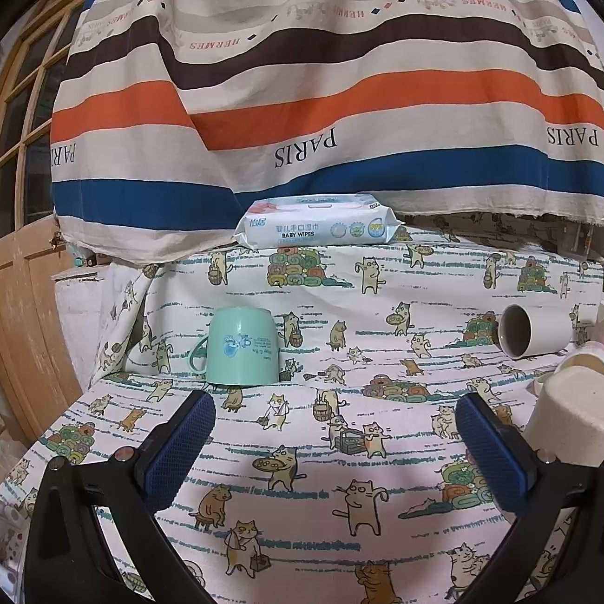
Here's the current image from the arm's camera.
**which is deeper the striped cloth or the green mug**
The striped cloth.

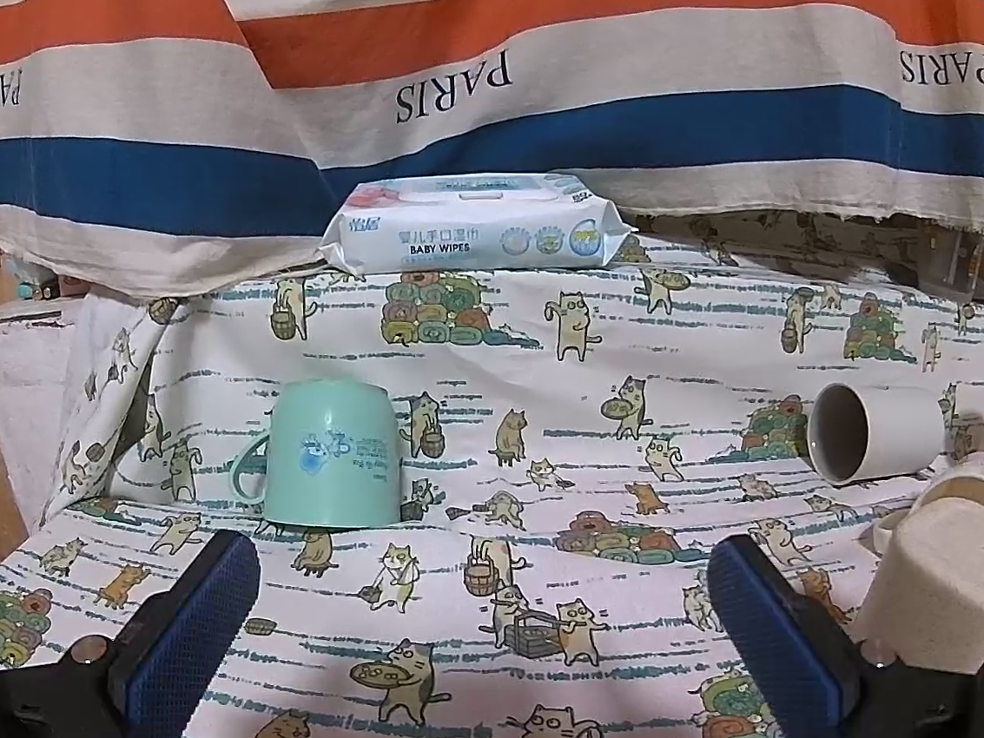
**which is deeper the striped hanging cloth or the white mug at (878, 431)**
The striped hanging cloth.

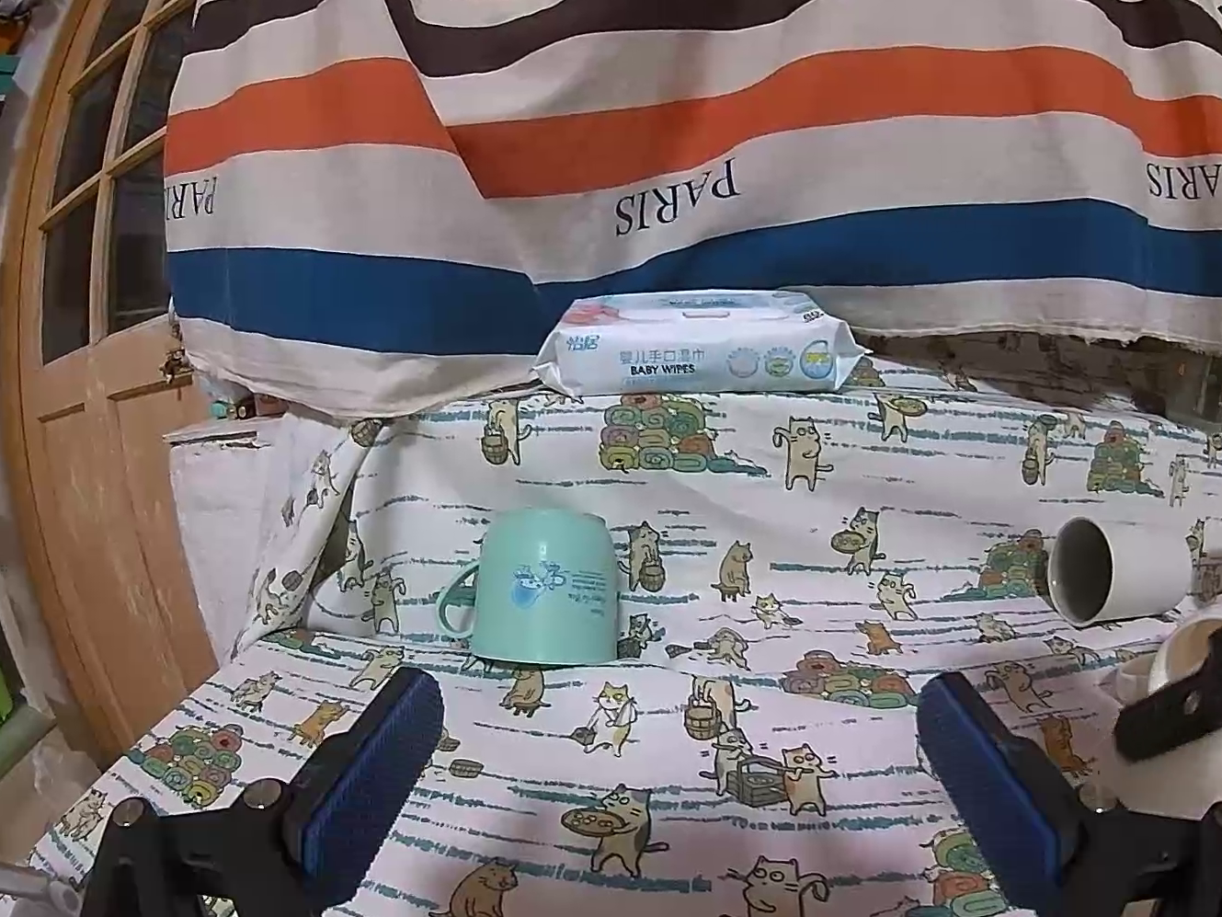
**which is deeper the mint mug or the striped drape**
The striped drape.

